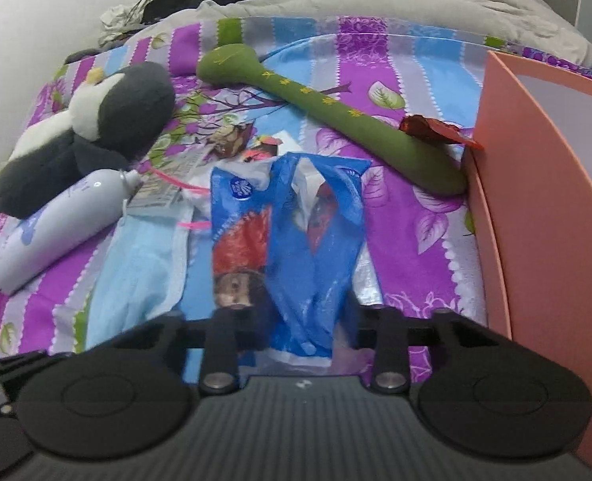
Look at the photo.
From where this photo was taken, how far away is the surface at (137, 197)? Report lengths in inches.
The camera is 10.1 in from the surface at (137, 197).
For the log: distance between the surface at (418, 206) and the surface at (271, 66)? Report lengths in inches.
It's about 12.4 in.
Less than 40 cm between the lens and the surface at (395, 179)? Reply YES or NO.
YES
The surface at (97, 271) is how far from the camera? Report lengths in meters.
0.232 m.
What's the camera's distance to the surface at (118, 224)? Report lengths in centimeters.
It's about 25.7 cm away.
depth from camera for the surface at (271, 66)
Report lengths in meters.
Around 0.382 m.
